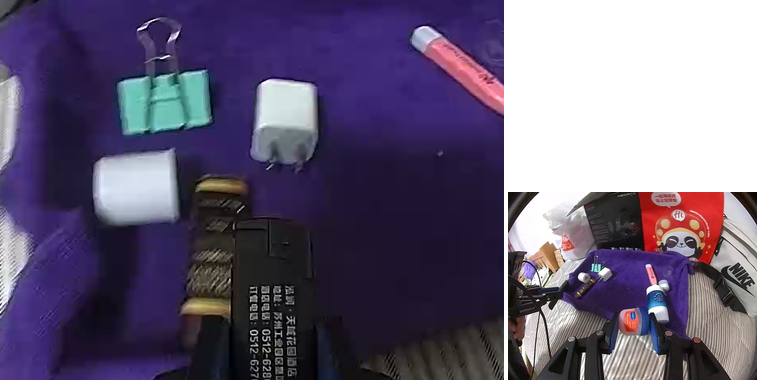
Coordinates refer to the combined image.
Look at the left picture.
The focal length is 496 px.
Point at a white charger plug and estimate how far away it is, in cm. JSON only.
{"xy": [285, 116], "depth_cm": 21.7}
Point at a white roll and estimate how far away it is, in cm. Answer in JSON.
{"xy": [134, 186], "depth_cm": 19.0}
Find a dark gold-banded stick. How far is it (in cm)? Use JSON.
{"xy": [210, 246], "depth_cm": 19.7}
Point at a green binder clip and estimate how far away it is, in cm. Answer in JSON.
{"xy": [165, 104], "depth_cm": 23.0}
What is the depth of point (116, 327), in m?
0.181
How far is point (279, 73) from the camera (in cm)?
26.5
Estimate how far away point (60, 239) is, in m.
0.165
